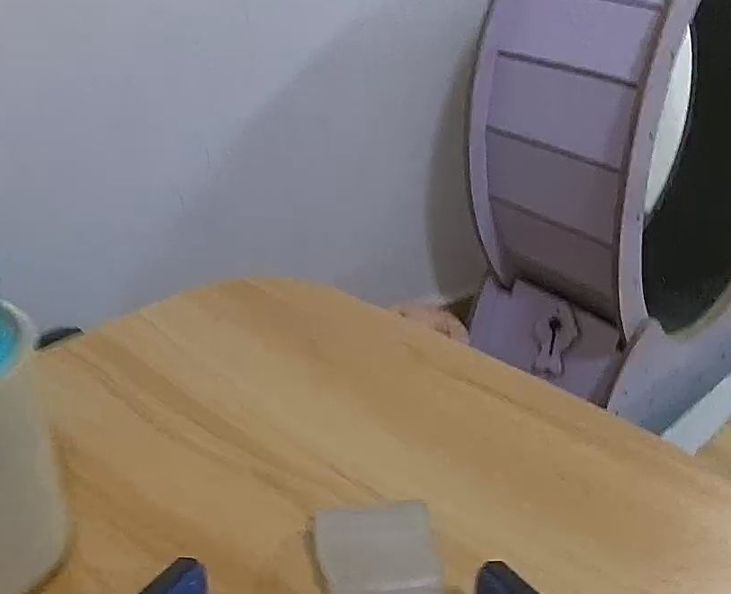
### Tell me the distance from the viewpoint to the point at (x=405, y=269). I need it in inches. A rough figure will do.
~47 in

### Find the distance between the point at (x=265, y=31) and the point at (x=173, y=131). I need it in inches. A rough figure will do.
~7 in

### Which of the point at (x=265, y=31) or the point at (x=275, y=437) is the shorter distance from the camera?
the point at (x=275, y=437)

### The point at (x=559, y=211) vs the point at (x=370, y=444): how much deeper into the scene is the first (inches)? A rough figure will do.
~27 in

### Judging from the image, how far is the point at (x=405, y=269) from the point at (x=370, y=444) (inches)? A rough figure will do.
~38 in

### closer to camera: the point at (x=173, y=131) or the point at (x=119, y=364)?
the point at (x=119, y=364)

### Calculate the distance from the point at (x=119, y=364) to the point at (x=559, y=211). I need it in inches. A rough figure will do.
~30 in

